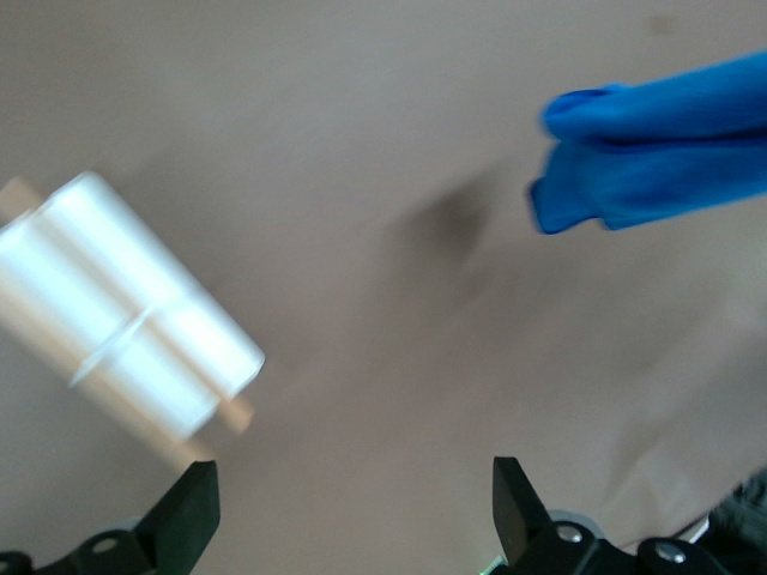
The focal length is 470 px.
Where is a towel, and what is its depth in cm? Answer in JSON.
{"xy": [672, 146], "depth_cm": 31.4}
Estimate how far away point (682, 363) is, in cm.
69.1
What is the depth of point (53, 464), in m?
0.426
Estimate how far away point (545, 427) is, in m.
0.616
